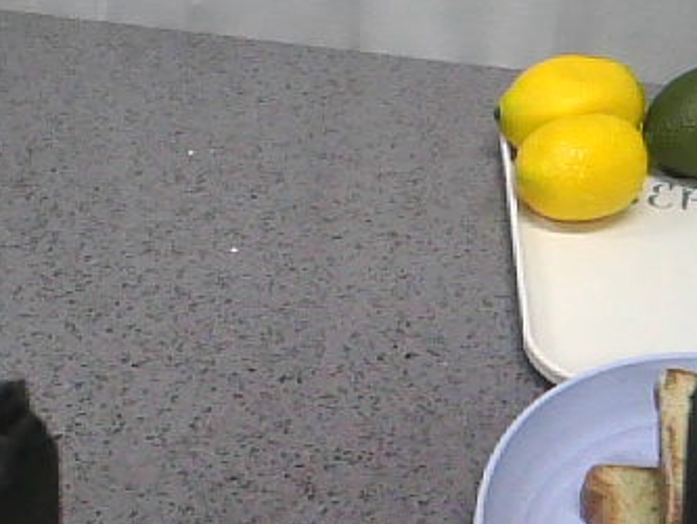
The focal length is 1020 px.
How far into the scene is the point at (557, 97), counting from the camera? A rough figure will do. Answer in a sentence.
The range from the camera to the point at (557, 97) is 56 centimeters.
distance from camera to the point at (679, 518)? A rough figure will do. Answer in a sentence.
Seen from the camera, the point at (679, 518) lies at a depth of 33 centimeters.
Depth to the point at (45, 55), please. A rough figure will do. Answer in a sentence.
The camera is separated from the point at (45, 55) by 68 centimeters.
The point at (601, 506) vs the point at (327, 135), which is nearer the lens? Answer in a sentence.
Measured from the camera, the closer of the point at (601, 506) and the point at (327, 135) is the point at (601, 506).
